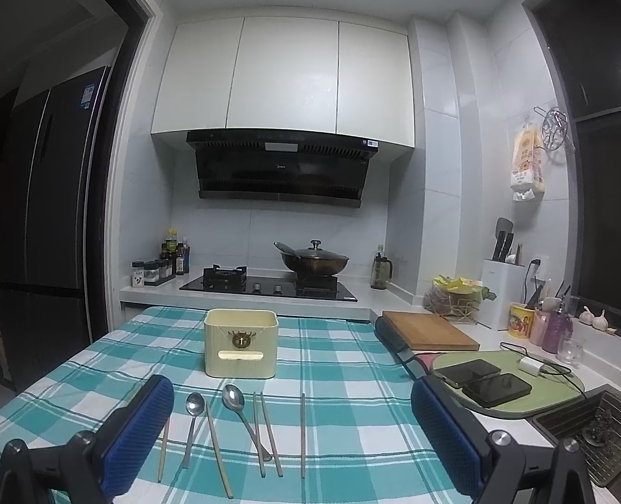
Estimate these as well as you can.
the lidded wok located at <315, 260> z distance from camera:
1.25 m.
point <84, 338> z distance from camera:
0.94 m.
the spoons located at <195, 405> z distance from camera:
0.43 m.
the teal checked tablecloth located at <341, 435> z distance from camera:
0.41 m.
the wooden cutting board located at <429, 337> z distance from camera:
0.71 m.
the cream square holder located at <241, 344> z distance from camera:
0.57 m.
